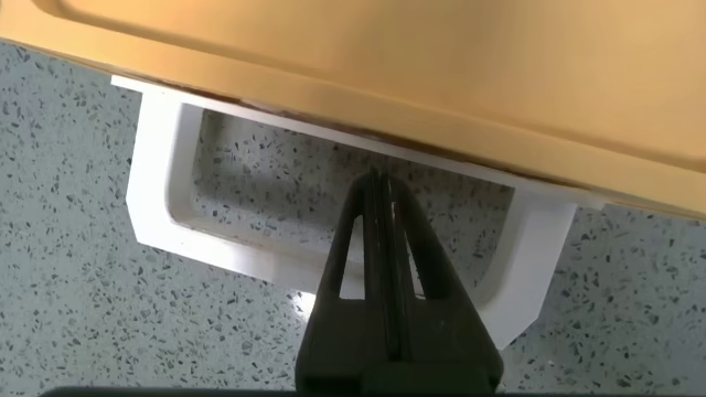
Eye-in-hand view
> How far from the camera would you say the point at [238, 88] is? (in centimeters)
8.0 cm or so.
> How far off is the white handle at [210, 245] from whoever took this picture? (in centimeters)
Its depth is about 12.5 cm.
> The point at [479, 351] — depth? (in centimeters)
Depth: 7.0 cm.
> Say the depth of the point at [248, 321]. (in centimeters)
Somewhere near 17.2 cm.
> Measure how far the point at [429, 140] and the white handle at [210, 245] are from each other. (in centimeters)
My estimate is 8.6 cm.
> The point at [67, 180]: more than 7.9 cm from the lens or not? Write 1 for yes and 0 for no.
1
